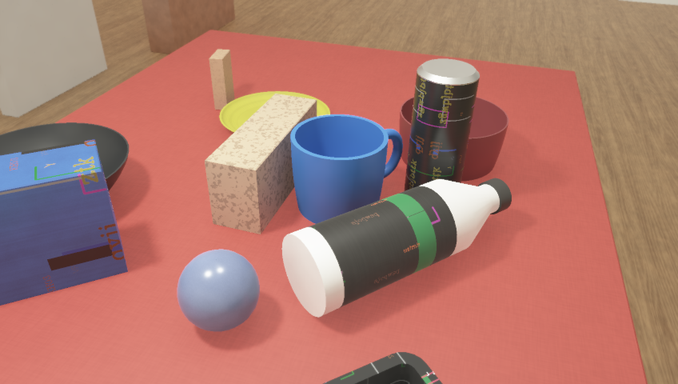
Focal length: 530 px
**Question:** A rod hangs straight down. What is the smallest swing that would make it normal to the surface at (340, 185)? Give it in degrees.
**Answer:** 88

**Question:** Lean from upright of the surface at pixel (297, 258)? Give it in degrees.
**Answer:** 0

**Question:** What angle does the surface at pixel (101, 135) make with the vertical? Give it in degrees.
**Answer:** 28

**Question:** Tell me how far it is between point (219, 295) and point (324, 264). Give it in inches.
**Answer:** 2.8

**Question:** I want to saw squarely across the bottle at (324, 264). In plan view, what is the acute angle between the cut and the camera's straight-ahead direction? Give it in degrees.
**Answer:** 33

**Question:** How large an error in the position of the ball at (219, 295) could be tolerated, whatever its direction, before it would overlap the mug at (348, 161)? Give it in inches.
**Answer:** 4.0

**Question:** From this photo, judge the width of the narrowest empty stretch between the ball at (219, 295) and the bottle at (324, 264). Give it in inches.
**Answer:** 1.1

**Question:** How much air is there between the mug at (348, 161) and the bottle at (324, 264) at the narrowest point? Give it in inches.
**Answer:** 1.0

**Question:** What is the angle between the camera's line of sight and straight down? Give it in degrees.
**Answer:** 56

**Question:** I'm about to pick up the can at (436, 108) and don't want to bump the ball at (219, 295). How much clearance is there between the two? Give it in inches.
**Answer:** 7.2

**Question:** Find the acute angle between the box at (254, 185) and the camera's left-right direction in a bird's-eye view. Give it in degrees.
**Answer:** 72

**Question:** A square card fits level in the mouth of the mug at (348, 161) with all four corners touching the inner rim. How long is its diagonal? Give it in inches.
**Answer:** 3.1

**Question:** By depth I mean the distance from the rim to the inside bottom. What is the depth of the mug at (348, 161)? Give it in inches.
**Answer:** 2.7

